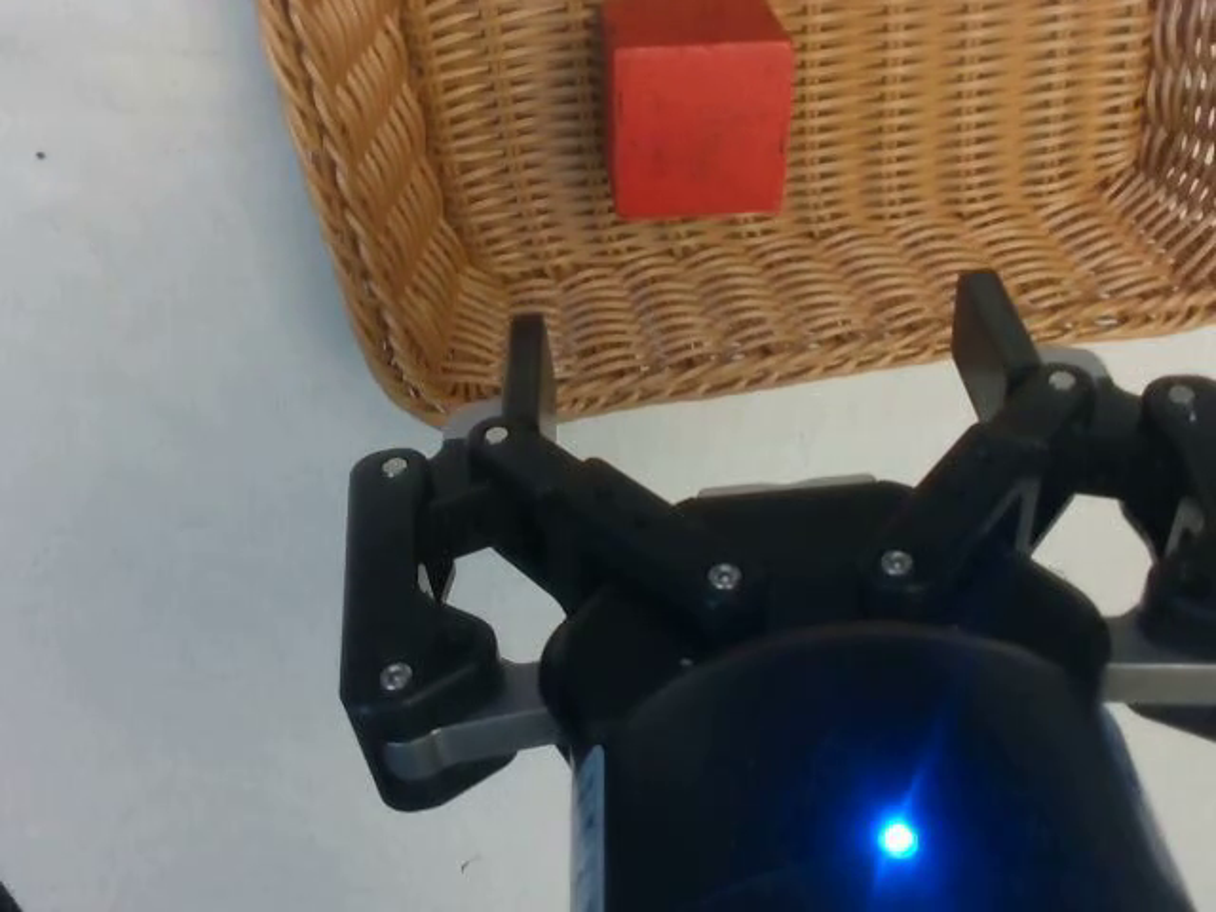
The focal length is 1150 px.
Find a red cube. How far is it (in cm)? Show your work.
Pixel: (698, 71)
Opposite edges: (607, 109), (791, 109)
Apparent span = 791 − 607 = 184 px
Real span ≈ 5.2 cm
Distance from the camera = focal length × real span / apparent span = 1150 × 5.2 / 184 = 32.5 cm
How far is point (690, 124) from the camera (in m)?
0.329
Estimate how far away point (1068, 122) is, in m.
0.391
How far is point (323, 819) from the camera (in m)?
0.591
